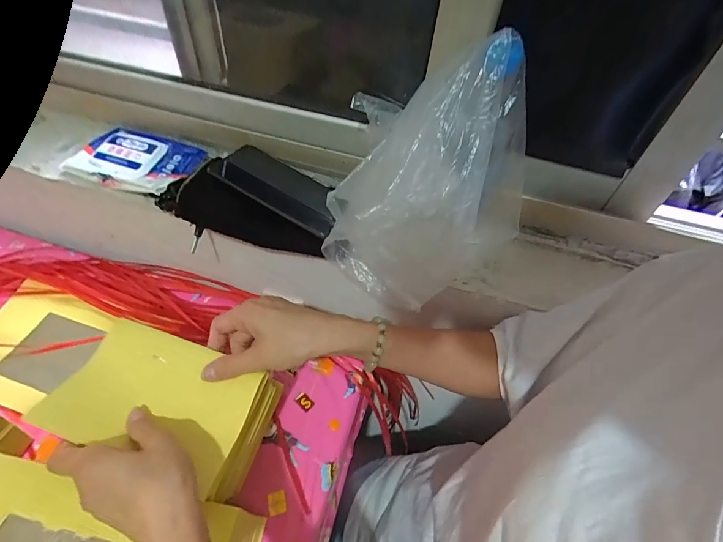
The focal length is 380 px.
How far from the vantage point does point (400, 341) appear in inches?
14.29

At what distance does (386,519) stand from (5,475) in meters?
0.397

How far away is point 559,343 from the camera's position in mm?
326

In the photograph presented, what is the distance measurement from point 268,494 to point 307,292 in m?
0.239

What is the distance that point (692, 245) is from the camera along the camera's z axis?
411 millimetres

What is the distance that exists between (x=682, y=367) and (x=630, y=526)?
8.5 cm

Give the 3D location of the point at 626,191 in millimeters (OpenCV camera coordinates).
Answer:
(300, -91, 430)

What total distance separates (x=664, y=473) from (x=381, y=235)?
227 mm

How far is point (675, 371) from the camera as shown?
202mm

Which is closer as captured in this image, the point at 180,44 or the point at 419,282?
the point at 419,282

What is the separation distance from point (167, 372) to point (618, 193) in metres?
0.517

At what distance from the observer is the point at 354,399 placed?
0.468 m

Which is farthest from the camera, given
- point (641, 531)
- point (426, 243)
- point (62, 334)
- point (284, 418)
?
point (62, 334)

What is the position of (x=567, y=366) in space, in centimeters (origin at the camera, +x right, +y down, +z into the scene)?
(16.1, 7.5, 29.7)

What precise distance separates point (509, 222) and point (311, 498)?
0.379 meters

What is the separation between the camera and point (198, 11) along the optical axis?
0.431 meters

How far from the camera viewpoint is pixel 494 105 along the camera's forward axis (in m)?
0.281

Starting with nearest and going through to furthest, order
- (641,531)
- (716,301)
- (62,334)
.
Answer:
1. (641,531)
2. (716,301)
3. (62,334)

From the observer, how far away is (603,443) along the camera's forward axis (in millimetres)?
210

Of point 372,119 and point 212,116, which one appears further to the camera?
point 212,116

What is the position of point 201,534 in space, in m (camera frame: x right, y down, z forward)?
(-0.103, 0.170, 0.244)

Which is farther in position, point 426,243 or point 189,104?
point 189,104

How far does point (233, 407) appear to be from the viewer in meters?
0.338
